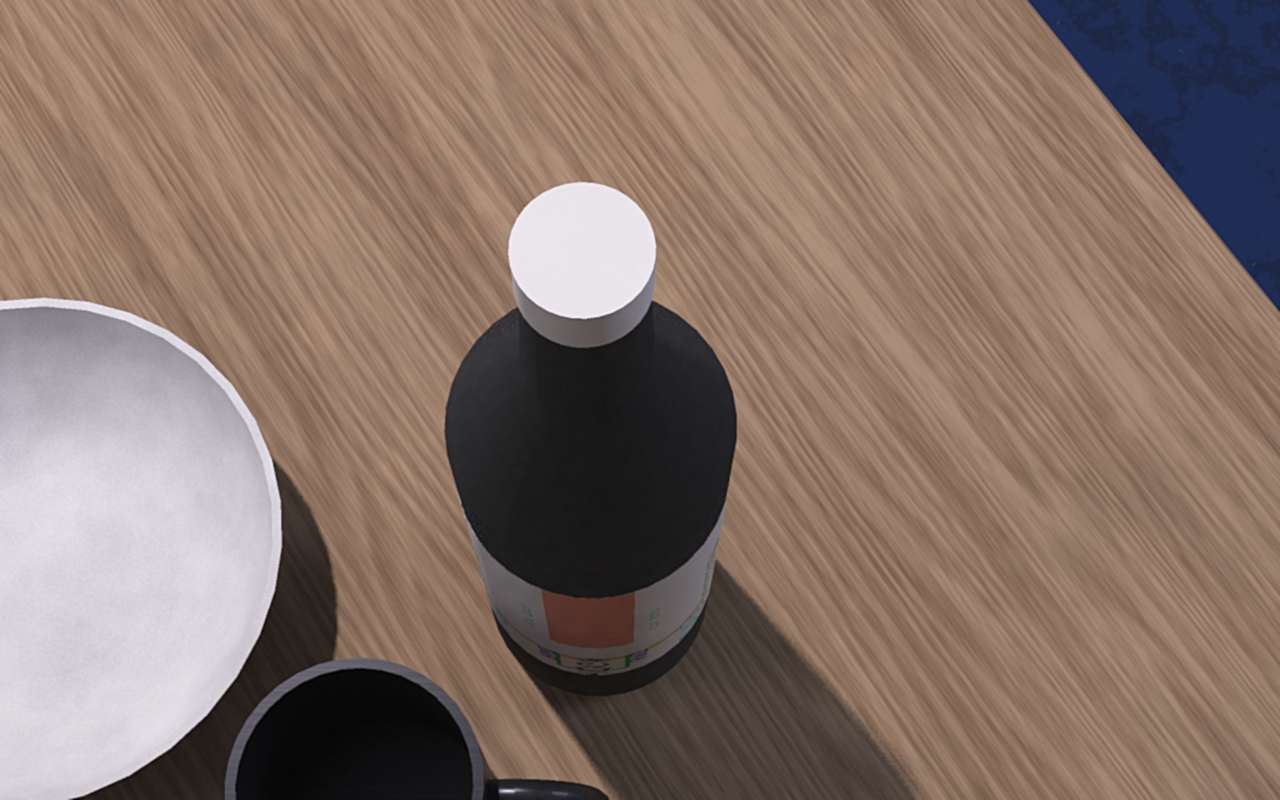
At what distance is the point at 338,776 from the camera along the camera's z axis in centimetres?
65.8

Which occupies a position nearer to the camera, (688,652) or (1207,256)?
(688,652)

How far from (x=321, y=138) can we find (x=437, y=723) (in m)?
0.231

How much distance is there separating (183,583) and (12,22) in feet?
0.777

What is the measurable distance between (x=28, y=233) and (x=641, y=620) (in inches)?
11.93

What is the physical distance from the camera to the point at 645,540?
19.37 inches

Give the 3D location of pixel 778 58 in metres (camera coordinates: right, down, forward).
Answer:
(0.053, -0.131, 0.751)

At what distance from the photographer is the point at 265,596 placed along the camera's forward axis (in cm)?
63.6

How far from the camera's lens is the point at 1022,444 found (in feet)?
2.303

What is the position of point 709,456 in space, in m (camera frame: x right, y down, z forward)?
(0.017, 0.014, 0.492)

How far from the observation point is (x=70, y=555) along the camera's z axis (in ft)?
2.238

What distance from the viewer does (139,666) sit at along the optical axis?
2.194ft

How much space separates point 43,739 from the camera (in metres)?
0.652

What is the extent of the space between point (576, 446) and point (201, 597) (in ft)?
0.842

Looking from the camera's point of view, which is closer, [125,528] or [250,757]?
[250,757]

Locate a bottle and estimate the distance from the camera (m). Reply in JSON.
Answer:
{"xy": [592, 451], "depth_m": 0.462}

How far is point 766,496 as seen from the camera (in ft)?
2.280
